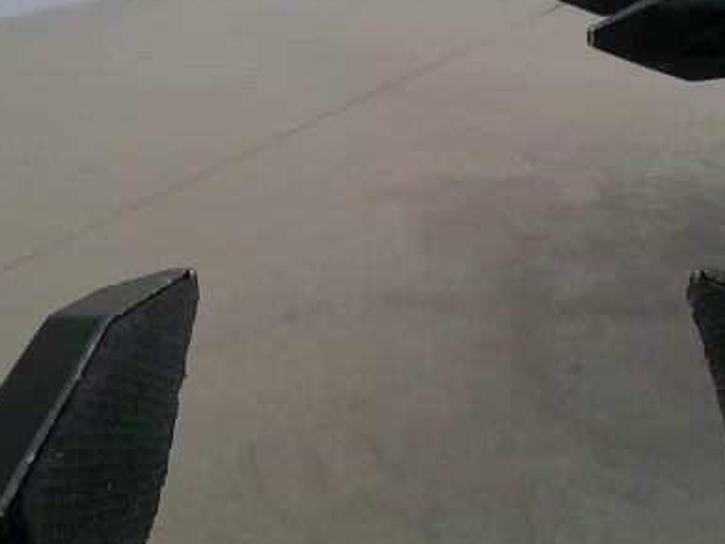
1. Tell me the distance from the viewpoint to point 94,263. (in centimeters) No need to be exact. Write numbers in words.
twenty-six centimetres
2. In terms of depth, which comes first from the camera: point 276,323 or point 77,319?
point 77,319
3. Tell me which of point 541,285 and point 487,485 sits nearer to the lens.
point 487,485
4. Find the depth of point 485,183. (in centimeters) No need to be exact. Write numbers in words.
thirty-one centimetres
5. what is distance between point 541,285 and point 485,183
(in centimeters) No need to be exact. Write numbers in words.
eight centimetres
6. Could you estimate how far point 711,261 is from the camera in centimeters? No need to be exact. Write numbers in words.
twenty-six centimetres
